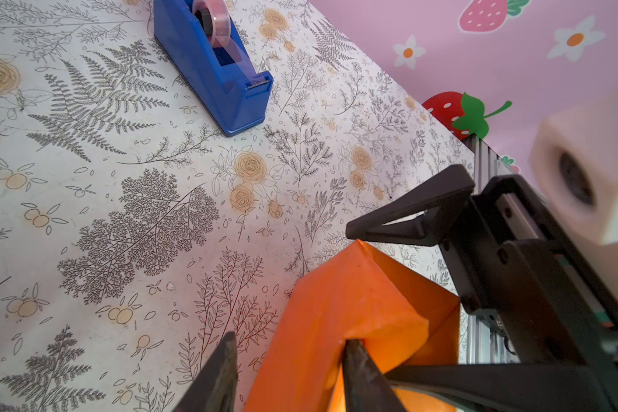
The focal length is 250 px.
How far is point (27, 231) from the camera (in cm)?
19.1
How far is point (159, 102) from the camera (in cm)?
27.6
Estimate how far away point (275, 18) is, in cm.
42.3
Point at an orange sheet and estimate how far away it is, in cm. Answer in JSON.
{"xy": [391, 306], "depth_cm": 10.4}
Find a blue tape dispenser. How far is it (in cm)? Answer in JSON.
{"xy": [195, 28], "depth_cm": 24.8}
